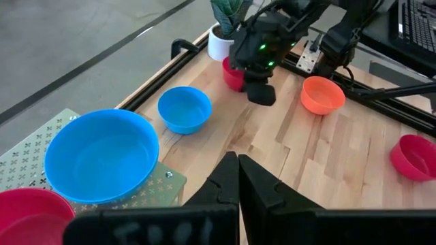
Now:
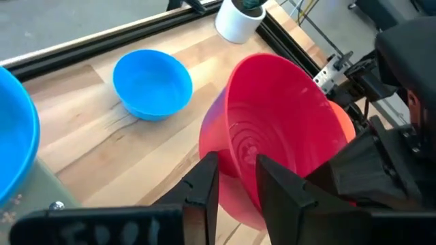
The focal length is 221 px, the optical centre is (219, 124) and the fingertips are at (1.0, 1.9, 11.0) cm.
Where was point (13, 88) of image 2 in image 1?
[133, 117]
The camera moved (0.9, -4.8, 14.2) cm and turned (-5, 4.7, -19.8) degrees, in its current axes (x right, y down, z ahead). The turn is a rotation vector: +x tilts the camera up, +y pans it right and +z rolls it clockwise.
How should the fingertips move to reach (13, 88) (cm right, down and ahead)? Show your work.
Match in image 1: (133, 117)
Lens distortion: small
Without the rotation = (133, 117) rotated by (5, -4.7, 19.8) degrees = (122, 64)
Shift in x = 122 − 13 = 109 px
Pixels from centre = 122 − 219 = -97 px
Depth = (focal length × move right − pixels from centre × move ahead) / shift = (221 × 0.9 − (-97) × 14.2) / 109 = (198.9 − (-1377.4)) / 109 = 1576.3 / 109 = 14.5 cm
Right of the camera ≈ -13.7 cm
Down from the camera ≈ -2.4 cm
From the fingertips = (right, down, depth) − fingertips = (-13.7, -2.4, 14.5) − (1.0, 1.9, 11.0) = (-14.7, -4.3, 3.5) cm
Between the fingers? no
